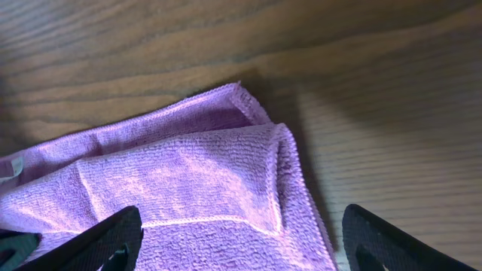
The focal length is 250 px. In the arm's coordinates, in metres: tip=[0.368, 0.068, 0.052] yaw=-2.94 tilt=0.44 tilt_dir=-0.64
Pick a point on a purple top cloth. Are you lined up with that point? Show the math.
Purple top cloth: at (196, 162)
Where the gripper would land: (256, 197)
Gap right in the picture ≈ -0.036 m
Gap up in the picture ≈ 0.013 m
Picture right, in the arm's axes = (cos(yaw), sin(yaw)) = (cos(-2.94), sin(-2.94)) = (-0.980, -0.200)
Picture up, in the arm's axes = (-sin(yaw), cos(yaw)) = (0.200, -0.980)
Move = gap right × picture right + gap up × picture up = -0.036 × (-0.980, -0.200) + 0.013 × (0.200, -0.980) = (0.038, -0.006) m
New position = tip + move = (0.368, 0.068) + (0.038, -0.006) = (0.406, 0.062) m
Length of the move = √(0.038² + (-0.006)²) = 0.038 m
Lined up (within 0.02 m)? 0.038 ≥ 0.02, so no
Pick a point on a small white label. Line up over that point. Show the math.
Small white label: at (17, 162)
Where the gripper would land: (256, 197)
Gap right in the picture ≈ -0.232 m
Gap up in the picture ≈ -0.006 m (as if seen from straight overhead; perspective puts the point's pixel above the landing spot)
Picture right, in the arm's axes = (cos(yaw), sin(yaw)) = (cos(-2.94), sin(-2.94)) = (-0.980, -0.200)
Picture up, in the arm's axes = (-sin(yaw), cos(yaw)) = (0.200, -0.980)
Move = gap right × picture right + gap up × picture up = -0.232 × (-0.980, -0.200) + (-0.006) × (0.200, -0.980) = (0.226, 0.052) m
New position = tip + move = (0.368, 0.068) + (0.226, 0.052) = (0.594, 0.120) m
Length of the move = √(0.226² + 0.052²) = 0.232 m
Lined up before the move (within 0.02 m)? 0.232 ≥ 0.02, so no
